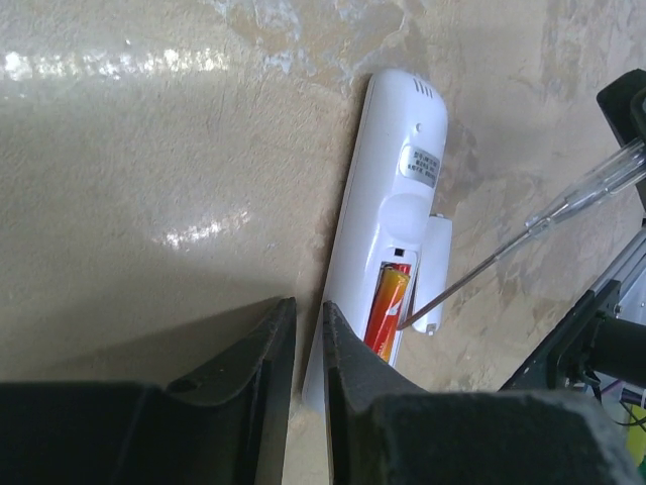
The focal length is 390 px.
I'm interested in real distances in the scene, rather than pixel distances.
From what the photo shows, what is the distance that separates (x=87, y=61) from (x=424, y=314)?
169 mm

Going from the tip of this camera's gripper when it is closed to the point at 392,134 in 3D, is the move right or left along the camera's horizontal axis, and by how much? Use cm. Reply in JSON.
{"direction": "right", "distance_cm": 3.1}

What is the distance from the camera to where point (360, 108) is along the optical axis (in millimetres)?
157

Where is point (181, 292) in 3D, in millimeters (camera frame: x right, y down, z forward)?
(-46, 15, 122)

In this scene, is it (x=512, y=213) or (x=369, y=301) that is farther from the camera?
(x=512, y=213)

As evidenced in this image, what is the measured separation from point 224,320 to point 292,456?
0.251 feet

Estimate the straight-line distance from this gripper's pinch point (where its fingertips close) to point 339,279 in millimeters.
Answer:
17

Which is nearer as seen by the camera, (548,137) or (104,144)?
(104,144)

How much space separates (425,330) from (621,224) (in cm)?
43.2

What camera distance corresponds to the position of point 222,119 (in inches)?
4.74

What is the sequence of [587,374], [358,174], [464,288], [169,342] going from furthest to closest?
[587,374]
[464,288]
[358,174]
[169,342]

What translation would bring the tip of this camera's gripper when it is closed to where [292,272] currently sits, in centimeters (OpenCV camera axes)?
(-0.6, -1.4, 0.2)

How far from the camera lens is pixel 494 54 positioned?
215 millimetres

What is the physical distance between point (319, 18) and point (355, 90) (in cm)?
2.9

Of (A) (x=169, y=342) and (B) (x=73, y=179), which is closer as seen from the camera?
(B) (x=73, y=179)

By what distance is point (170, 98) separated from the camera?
109 mm

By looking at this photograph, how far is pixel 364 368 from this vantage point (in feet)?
0.280

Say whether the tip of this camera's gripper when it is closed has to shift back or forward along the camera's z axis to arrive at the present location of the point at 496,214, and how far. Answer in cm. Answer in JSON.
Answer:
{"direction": "forward", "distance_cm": 10.5}

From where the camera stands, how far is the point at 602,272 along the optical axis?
0.470 metres

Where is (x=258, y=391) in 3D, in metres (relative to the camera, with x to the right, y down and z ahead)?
(-0.013, 0.028, 0.075)

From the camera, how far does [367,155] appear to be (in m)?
0.146

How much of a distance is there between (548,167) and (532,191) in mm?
30

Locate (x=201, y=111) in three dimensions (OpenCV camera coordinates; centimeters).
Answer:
(-3.8, -3.9, 11.6)

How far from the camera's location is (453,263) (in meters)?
0.229

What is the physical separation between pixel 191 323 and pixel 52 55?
3.17 inches

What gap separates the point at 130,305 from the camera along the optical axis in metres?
0.113

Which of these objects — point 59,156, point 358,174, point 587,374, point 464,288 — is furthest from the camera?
point 587,374
